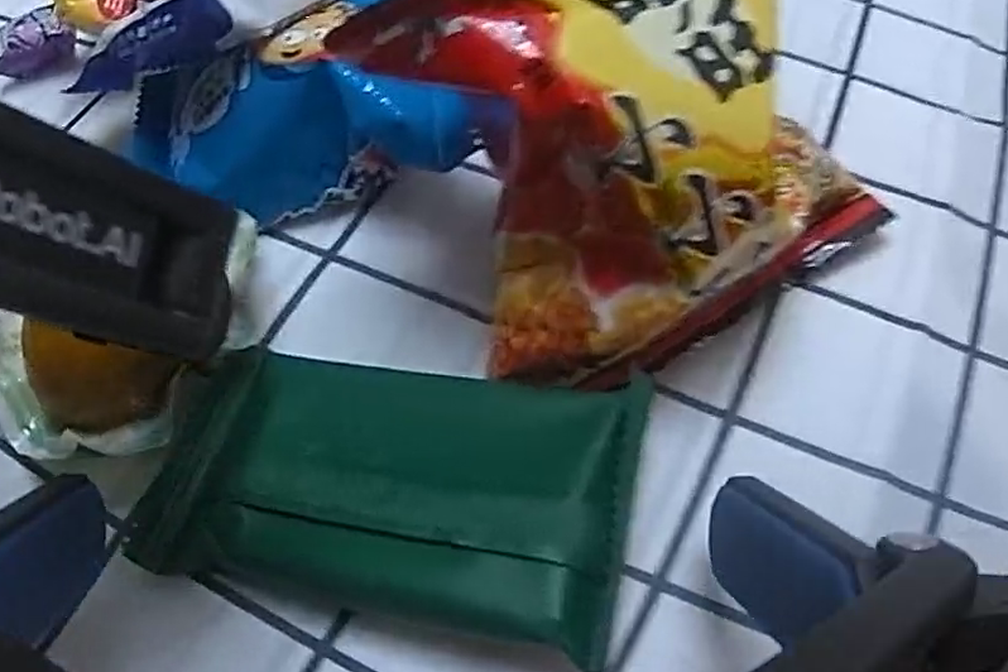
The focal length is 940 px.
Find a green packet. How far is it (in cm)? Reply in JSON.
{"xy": [406, 497], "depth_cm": 15.5}
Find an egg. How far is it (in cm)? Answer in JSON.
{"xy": [82, 384], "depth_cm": 17.6}
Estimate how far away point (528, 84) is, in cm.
14.6
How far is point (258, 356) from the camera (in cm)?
18.0
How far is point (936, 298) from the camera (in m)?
0.19
